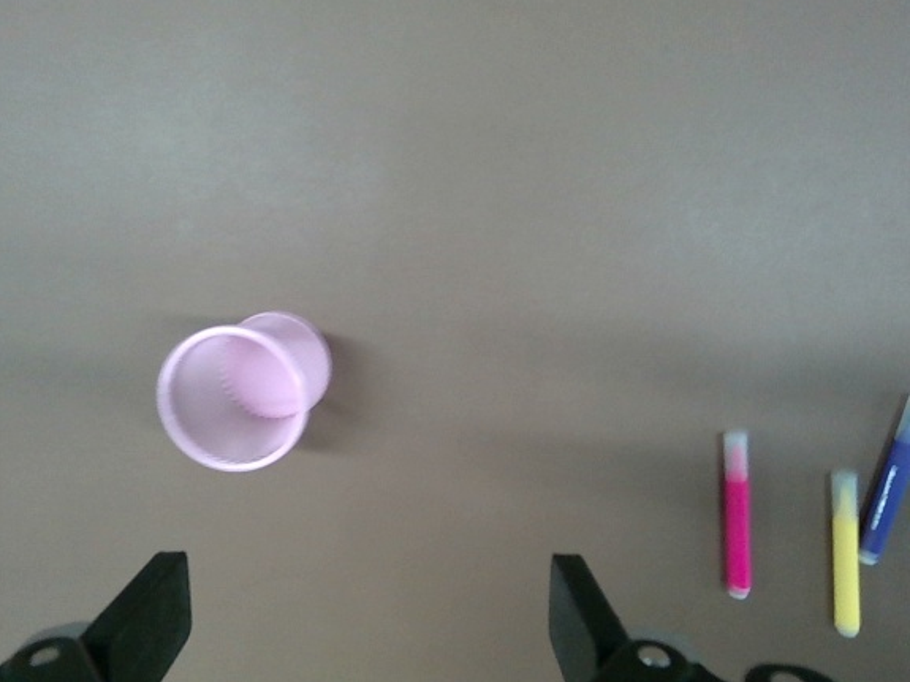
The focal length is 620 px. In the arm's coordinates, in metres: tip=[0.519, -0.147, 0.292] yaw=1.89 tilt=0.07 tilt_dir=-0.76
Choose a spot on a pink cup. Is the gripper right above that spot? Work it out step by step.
Pink cup: at (239, 386)
Spot straight below the gripper: (420, 394)
Offset right in the picture ≈ -0.136 m
Offset up in the picture ≈ 0.008 m
Picture right, in the arm's axes = (cos(yaw), sin(yaw)) = (cos(1.89), sin(1.89)) = (-0.314, 0.949)
Picture up, in the arm's axes = (-sin(yaw), cos(yaw)) = (-0.949, -0.314)
Move = offset right · picture right + offset up · picture up = -0.136 · (-0.314, 0.949) + 0.008 · (-0.949, -0.314) = (0.035, -0.132) m
Target = tip + move = (0.519, -0.147) + (0.035, -0.132) = (0.554, -0.279) m
Distance to move = √(0.035² + (-0.132)²) = 0.137 m
Lined up (within 0.02 m)? 0.137 ≥ 0.02, so no
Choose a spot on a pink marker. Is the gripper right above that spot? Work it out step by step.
Pink marker: at (736, 440)
Spot straight below the gripper: (420, 394)
Offset right in the picture ≈ 0.233 m
Offset up in the picture ≈ -0.037 m
Picture right, in the arm's axes = (cos(yaw), sin(yaw)) = (cos(1.89), sin(1.89)) = (-0.314, 0.949)
Picture up, in the arm's axes = (-sin(yaw), cos(yaw)) = (-0.949, -0.314)
Move = offset right · picture right + offset up · picture up = 0.233 · (-0.314, 0.949) + (-0.037) · (-0.949, -0.314) = (-0.038, 0.233) m
Target = tip + move = (0.519, -0.147) + (-0.038, 0.233) = (0.481, 0.086) m
Distance to move = √((-0.038)² + 0.233²) = 0.236 m
Lined up (within 0.02 m)? 0.236 ≥ 0.02, so no
